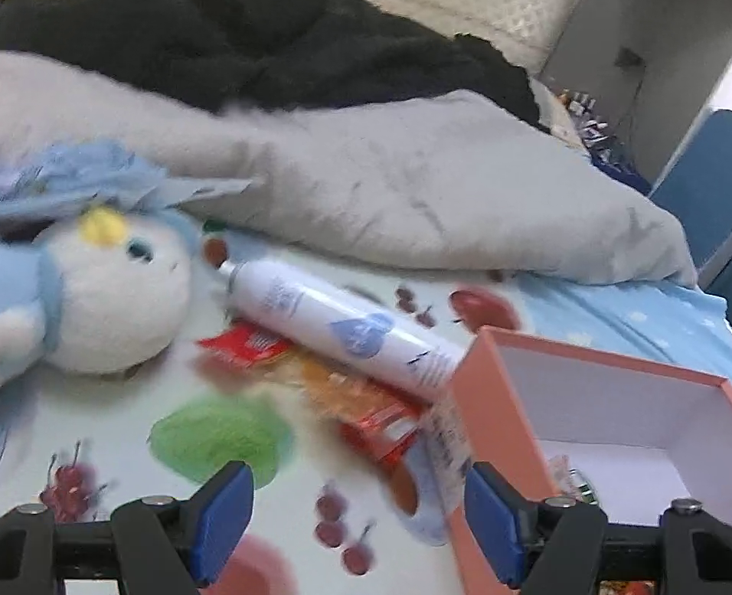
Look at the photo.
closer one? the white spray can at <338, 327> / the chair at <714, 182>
the white spray can
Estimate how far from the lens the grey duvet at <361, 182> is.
656 millimeters
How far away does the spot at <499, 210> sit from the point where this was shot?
695 millimeters
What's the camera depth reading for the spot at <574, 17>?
1887 millimeters
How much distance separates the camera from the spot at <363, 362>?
479 millimeters
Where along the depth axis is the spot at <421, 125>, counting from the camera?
795 millimeters
